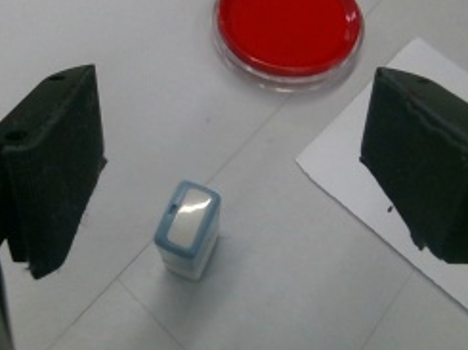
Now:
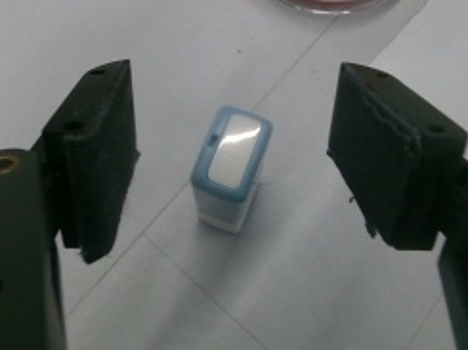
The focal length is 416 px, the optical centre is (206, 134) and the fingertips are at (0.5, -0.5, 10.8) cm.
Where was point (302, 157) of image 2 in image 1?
[257, 216]
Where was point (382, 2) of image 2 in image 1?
[330, 84]
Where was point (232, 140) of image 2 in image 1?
[187, 209]
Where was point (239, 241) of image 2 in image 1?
[200, 287]
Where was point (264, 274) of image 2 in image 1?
[220, 317]
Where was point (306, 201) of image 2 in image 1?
[258, 254]
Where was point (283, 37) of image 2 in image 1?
[245, 109]
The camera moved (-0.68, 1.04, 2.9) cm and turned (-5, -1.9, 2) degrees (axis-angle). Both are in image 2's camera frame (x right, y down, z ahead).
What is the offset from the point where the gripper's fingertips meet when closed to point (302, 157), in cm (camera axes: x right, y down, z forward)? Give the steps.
Match in image 1: (257, 216)
Lens distortion: small
Corrected for the turn = (257, 216) rotated by (5, 1.9, -2) degrees = (272, 177)
Disparity in x = 272 - 302 = -30 px
Pixels from centre = 272 - 206 = 66 px
Depth = (focal length * move right - pixels from centre * move ahead) / disparity = (416 * (-0.68) - 66 * 2.9) / (-30) = (-282.88 - 191.4) / (-30) = -474.28 / (-30) = 15.8 cm
Right of the camera = (x - centre x) * depth / focal length = (302 - 206) * 15.8 / 416 = 3.6 cm
Down from the camera = (y - centre y) * depth / focal length = (157 - 134) * 15.8 / 416 = 0.9 cm
From the fingertips = (right, down, depth) - fingertips = (3.6, 0.9, 15.8) - (0.5, -0.5, 10.8) = (3.1, 1.4, 5.0) cm
If I closed now, would that point be between the fingertips? no
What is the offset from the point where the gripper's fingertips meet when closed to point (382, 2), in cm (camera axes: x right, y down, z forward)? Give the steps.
Match in image 1: (330, 84)
Lens distortion: small
Corrected for the turn = (330, 84) rotated by (5, 1.9, -2) degrees = (345, 41)
Disparity in y = 41 - 2 = 39 px
Pixels from centre = 41 - 134 = -93 px
Depth = (focal length * move down - pixels from centre * move ahead) / disparity = (416 * 1.04 - (-93) * 2.9) / 39 = (432.64 - (-269.7)) / 39 = 702.34 / 39 = 18.0 cm
Right of the camera = (x - centre x) * depth / focal length = (382 - 206) * 18.0 / 416 = 7.6 cm
Down from the camera = (y - centre y) * depth / focal length = (2 - 134) * 18.0 / 416 = -5.7 cm
From the fingertips = (right, down, depth) - fingertips = (7.6, -5.7, 18.0) - (0.5, -0.5, 10.8) = (7.1, -5.2, 7.2) cm
If I closed now, would that point be between the fingertips? no
